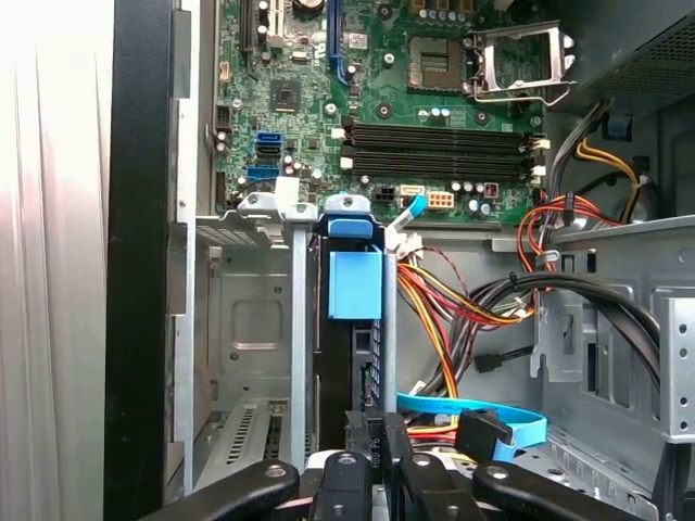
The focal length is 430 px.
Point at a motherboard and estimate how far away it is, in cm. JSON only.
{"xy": [343, 94], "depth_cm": 30.8}
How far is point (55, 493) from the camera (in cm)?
29.9
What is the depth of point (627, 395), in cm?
30.3
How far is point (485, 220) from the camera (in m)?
0.321
